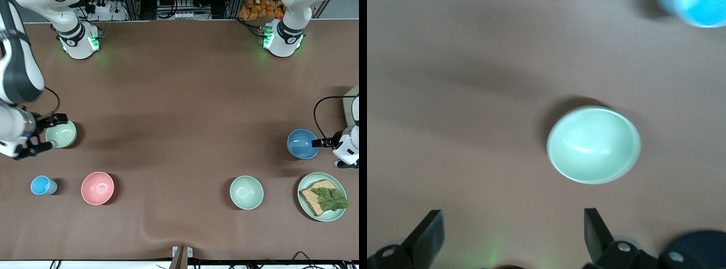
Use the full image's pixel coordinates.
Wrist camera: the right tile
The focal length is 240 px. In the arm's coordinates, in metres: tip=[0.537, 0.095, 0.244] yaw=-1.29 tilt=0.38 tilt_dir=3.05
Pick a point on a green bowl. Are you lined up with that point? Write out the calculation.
Green bowl: at (593, 145)
Going straight down, the gripper lands at: (544, 92)
Offset right in the picture ≈ 0.087 m
Offset up in the picture ≈ -0.091 m
Picture right, in the arm's axes = (cos(yaw), sin(yaw)) = (cos(-1.29), sin(-1.29)) = (0.277, -0.961)
Picture up, in the arm's axes = (-sin(yaw), cos(yaw)) = (0.961, 0.277)
Move = offset right × picture right + offset up × picture up = 0.087 × (0.277, -0.961) + (-0.091) × (0.961, 0.277) = (-0.063, -0.109) m
Goal = tip + move = (0.537, 0.095) + (-0.063, -0.109) = (0.474, -0.014) m
Length of the move = √((-0.063)² + (-0.109)²) = 0.126 m
Lined up (within 0.02 m)? 0.126 ≥ 0.02, so no
